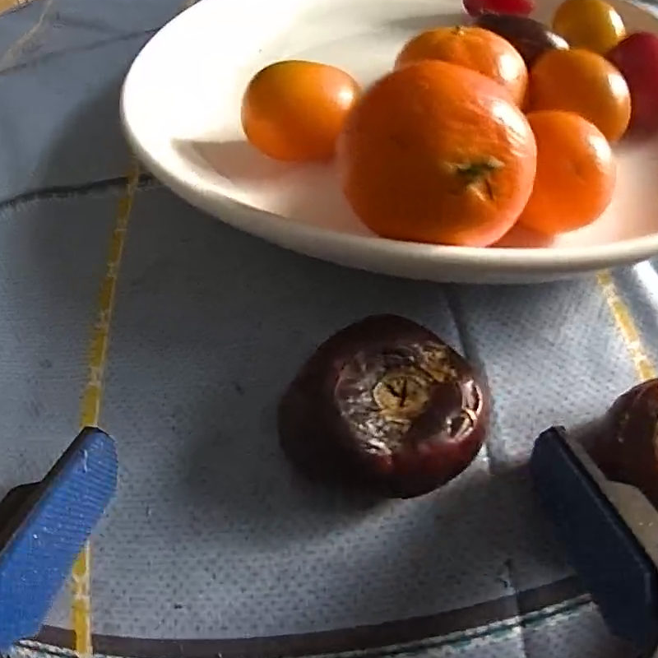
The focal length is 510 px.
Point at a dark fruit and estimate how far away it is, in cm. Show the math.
Location: (386, 410)
Endpoints: (303, 367), (476, 454)
Apparent size = √((476 − 303)² + (454 − 367)²) = 194 px
True size ≈ 4.3 cm
Depth = focal length × true size ÷ apparent size = 510 × 4.3 ÷ 194 = 11.3 cm
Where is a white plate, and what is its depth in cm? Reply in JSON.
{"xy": [349, 12], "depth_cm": 25.0}
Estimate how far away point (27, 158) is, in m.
0.215
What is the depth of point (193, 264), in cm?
16.1
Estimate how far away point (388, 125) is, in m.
0.099
